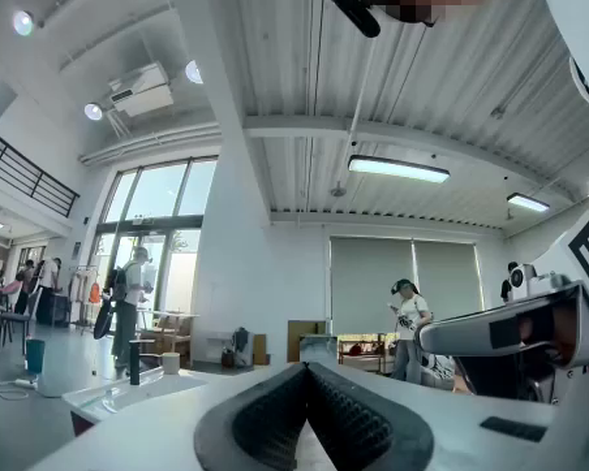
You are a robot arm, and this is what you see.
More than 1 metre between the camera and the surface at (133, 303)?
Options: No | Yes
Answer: Yes
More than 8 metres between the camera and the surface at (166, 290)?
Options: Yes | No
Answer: No
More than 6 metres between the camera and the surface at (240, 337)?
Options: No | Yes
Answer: No
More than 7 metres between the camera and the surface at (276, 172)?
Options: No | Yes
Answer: No
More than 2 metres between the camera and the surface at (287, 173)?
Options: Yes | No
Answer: Yes
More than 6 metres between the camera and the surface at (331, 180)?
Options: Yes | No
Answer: No
